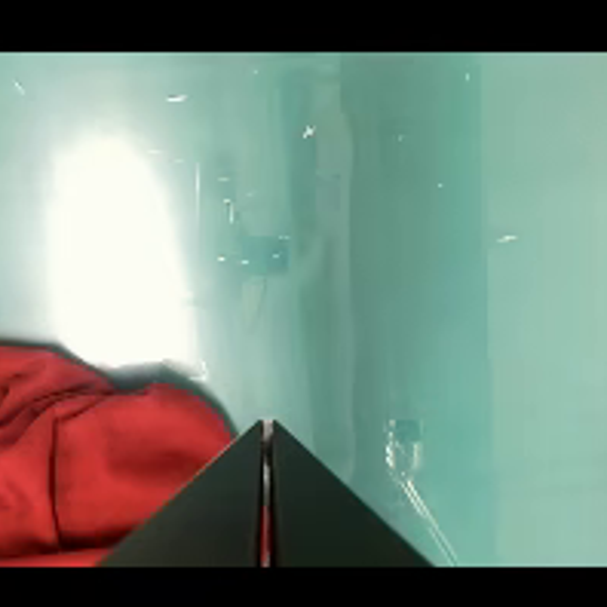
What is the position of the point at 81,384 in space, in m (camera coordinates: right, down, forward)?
(-0.110, 0.040, 0.360)

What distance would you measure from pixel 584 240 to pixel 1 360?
0.966ft

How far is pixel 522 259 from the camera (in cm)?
37.5

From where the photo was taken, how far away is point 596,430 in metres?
0.394

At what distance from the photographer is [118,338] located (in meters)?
0.365

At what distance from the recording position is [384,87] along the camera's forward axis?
1.169 ft

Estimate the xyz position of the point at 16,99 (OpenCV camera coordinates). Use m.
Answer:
(-0.135, -0.096, 0.343)

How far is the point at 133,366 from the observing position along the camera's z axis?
1.206 ft

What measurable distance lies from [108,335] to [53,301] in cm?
3.2

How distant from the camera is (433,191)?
0.366m

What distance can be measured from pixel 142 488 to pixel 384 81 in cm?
22.8

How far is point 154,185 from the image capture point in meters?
0.354

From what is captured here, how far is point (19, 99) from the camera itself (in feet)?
1.125

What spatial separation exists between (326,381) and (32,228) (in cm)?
16.4

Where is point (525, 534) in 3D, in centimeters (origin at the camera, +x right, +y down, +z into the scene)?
(12.0, 12.5, 40.1)

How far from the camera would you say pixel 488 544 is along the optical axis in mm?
400

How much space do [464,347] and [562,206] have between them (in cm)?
8.5

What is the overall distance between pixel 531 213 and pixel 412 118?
76mm
